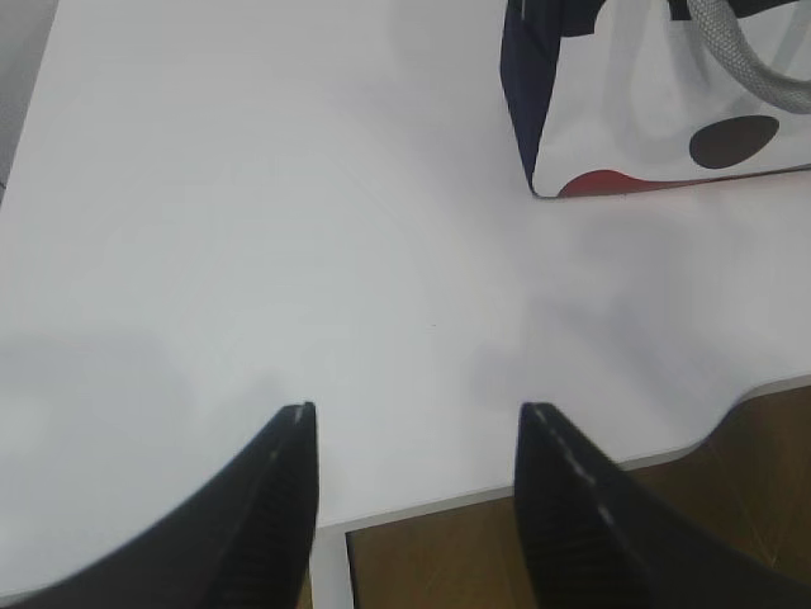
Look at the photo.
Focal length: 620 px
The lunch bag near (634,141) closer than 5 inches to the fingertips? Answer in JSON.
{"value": false}
